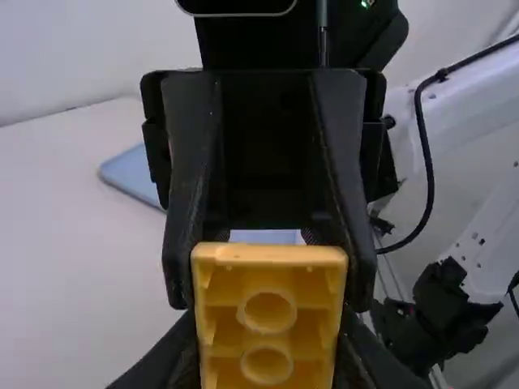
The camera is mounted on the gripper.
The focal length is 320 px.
- distance, fingertips to the yellow block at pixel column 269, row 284 (cm): 3.4
